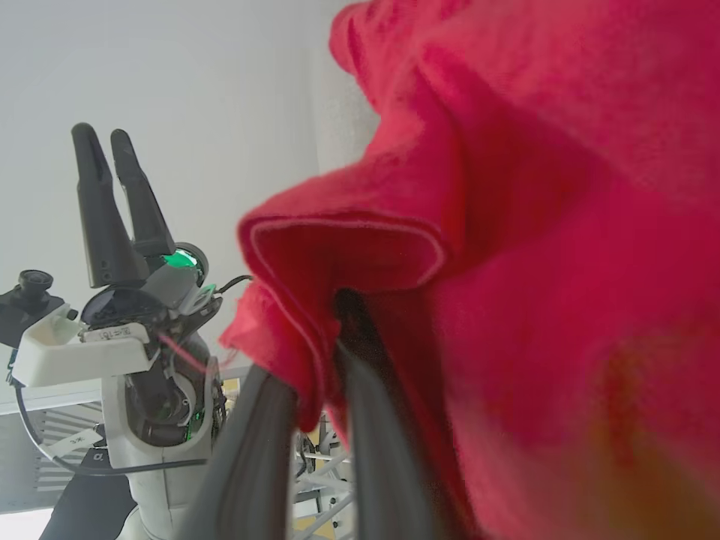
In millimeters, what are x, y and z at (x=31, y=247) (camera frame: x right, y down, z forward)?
(-619, -43, 614)

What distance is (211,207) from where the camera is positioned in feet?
2.24

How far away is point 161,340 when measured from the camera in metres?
0.19

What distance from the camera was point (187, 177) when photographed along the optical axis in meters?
0.66

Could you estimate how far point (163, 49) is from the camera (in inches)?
23.26

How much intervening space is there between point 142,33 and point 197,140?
0.641 feet

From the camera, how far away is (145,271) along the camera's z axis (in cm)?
19.3

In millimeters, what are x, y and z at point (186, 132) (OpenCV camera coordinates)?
(-318, -254, 636)

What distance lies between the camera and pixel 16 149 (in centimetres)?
56.8

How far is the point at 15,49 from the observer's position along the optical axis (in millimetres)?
529

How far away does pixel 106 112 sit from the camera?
1.948 ft

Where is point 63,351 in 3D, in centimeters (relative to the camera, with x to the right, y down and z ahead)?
(-14.7, 4.1, 16.4)

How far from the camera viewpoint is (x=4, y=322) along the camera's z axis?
18.3 centimetres

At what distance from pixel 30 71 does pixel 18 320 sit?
63.2 centimetres
